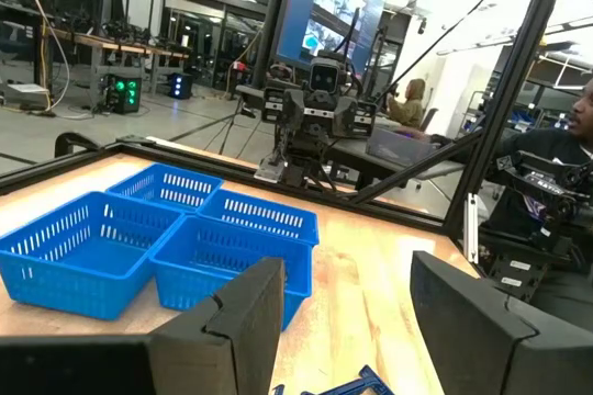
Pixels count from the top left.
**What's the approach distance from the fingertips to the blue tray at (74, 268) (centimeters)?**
14.6

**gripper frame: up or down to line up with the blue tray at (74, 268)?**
down

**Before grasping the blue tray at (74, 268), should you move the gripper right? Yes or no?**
No.

